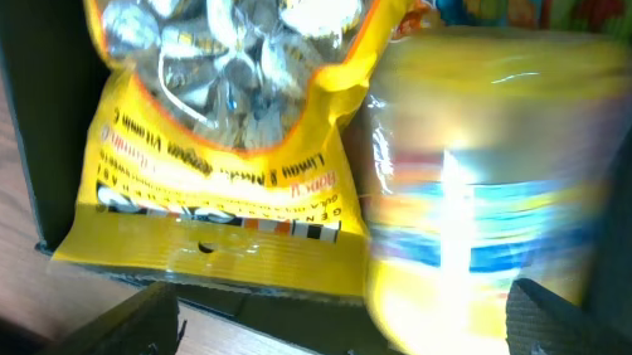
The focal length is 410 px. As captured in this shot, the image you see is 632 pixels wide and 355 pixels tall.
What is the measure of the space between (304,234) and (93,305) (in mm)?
244

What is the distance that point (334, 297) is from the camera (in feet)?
0.477

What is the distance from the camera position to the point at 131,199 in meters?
0.147

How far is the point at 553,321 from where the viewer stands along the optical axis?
7.3cm

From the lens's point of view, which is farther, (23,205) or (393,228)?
(23,205)

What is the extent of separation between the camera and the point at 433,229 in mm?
122

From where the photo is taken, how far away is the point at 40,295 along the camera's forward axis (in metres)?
0.332

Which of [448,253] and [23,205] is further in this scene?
[23,205]

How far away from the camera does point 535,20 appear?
0.120 meters

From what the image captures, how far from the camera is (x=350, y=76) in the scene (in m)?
0.122

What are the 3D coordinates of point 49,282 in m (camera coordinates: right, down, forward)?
(-0.200, 0.079, 0.318)

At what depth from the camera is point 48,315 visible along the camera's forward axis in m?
0.343

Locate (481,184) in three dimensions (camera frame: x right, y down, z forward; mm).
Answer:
(47, 2, 113)

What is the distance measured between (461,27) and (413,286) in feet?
0.274

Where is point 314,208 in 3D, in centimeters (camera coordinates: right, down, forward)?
(0.0, 1.0, 13.9)

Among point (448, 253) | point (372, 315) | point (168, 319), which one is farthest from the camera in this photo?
point (372, 315)

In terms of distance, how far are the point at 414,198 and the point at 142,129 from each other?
87 mm

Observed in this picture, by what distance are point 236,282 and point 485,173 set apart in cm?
8.9

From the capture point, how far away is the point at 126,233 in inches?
6.02

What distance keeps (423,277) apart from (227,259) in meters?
0.067

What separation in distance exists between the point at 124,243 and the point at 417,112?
0.113 m

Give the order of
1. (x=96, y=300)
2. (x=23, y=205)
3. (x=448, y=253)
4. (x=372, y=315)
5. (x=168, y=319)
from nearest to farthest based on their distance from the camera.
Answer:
(x=168, y=319) < (x=448, y=253) < (x=372, y=315) < (x=23, y=205) < (x=96, y=300)
